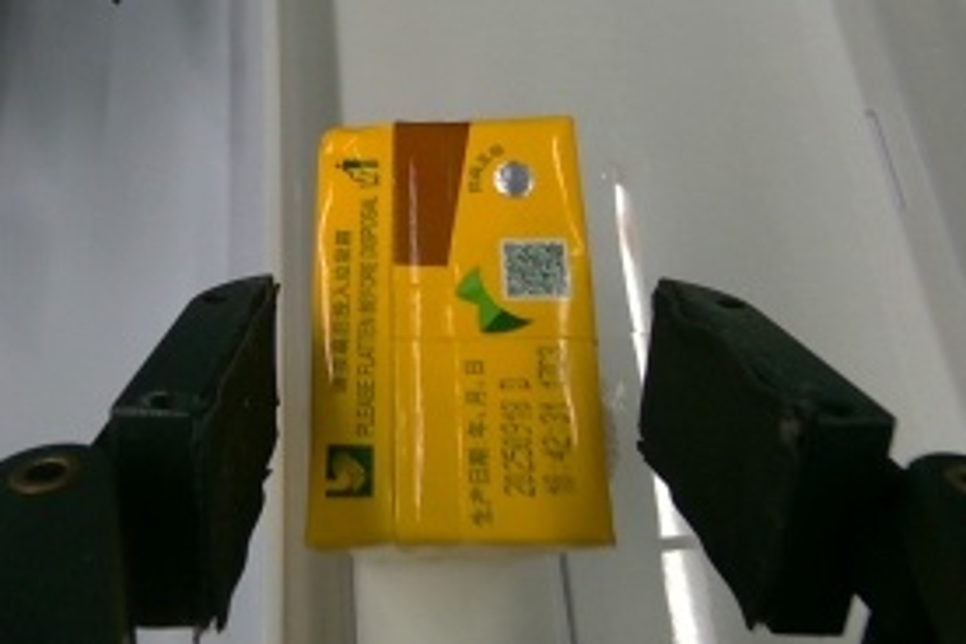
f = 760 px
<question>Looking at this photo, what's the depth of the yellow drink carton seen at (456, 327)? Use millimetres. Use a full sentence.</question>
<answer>The distance between the lens and the yellow drink carton seen at (456, 327) is 108 mm.</answer>
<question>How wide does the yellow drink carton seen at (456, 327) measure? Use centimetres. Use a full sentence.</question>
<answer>The width of the yellow drink carton seen at (456, 327) is 4.0 cm.</answer>
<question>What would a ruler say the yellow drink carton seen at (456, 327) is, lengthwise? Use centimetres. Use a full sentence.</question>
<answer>The object referred to as the yellow drink carton seen at (456, 327) is roughly 6.3 cm long.</answer>
